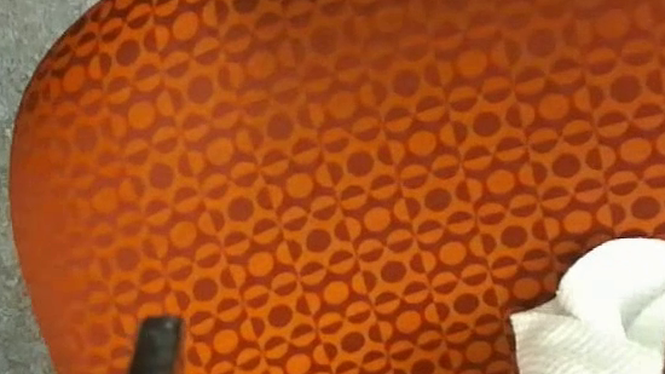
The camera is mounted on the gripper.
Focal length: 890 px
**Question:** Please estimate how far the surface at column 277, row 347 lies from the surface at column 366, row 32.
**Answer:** ~161 mm

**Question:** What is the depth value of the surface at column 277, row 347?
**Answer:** ~442 mm

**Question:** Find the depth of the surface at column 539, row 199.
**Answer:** ~419 mm

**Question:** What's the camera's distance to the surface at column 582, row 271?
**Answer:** ~414 mm

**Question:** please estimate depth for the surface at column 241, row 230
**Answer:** ~420 mm

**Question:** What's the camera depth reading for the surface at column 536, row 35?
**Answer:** ~393 mm

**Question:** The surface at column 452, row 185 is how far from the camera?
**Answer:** ~419 mm

